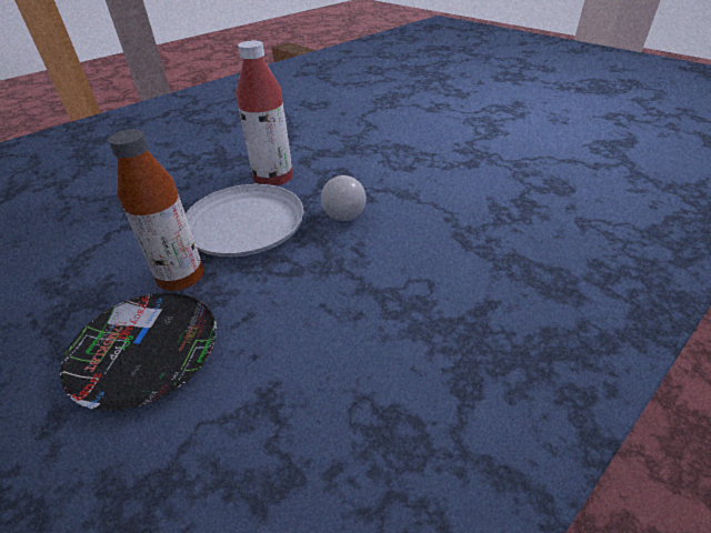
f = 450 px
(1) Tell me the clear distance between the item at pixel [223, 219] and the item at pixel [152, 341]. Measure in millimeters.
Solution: 62
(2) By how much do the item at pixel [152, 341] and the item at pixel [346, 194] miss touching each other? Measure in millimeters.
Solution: 186
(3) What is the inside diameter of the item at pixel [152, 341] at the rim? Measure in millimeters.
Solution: 135
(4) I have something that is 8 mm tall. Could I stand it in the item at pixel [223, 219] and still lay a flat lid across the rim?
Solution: yep
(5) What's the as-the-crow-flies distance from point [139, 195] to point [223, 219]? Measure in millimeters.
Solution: 171
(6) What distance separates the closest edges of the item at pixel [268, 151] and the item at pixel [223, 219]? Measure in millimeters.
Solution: 24
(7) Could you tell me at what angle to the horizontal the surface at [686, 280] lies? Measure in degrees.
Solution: 0
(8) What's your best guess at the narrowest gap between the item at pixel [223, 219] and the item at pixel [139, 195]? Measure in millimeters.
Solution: 5
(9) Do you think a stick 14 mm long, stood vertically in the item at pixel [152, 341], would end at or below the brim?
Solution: nope
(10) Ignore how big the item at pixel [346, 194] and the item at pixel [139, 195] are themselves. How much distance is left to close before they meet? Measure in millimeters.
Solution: 157
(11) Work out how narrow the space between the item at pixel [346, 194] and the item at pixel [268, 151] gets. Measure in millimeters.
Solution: 98
